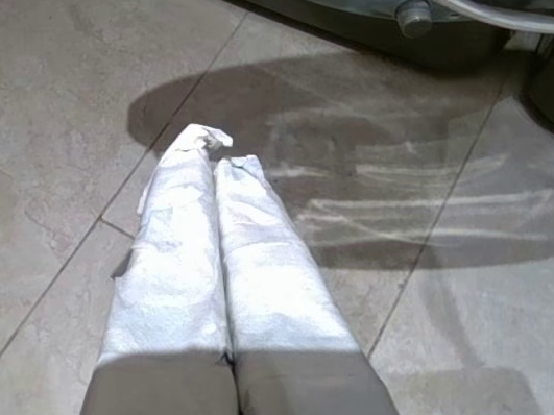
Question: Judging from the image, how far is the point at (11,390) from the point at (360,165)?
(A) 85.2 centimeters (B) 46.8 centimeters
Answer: (B)

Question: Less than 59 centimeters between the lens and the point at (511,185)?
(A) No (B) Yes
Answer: (A)

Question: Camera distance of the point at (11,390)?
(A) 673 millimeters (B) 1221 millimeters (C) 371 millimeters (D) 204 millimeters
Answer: (A)

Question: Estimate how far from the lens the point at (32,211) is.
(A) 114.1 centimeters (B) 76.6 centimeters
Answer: (B)

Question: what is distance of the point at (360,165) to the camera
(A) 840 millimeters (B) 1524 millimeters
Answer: (A)

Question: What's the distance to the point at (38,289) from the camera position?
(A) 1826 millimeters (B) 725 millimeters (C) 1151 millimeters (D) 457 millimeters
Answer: (B)

